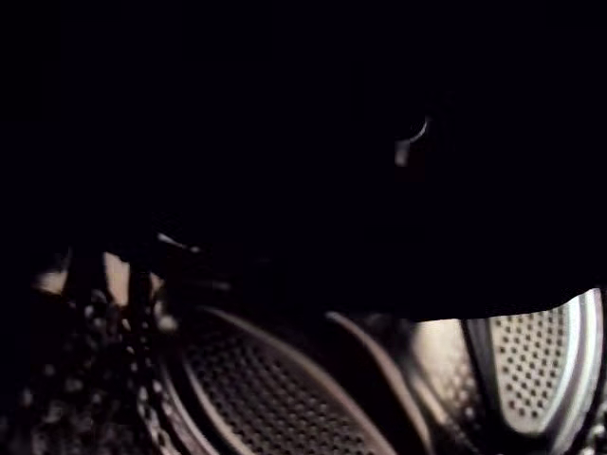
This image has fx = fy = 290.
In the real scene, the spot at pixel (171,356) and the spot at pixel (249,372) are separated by 10.1 centimetres, point to point.
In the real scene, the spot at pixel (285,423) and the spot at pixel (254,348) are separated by 9.8 centimetres, point to point.
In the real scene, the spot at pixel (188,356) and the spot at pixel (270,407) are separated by 12.3 centimetres, point to point.
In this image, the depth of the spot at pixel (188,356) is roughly 36.7 centimetres.
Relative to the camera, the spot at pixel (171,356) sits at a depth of 36.3 centimetres.
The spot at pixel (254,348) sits 37.4 centimetres from the camera.
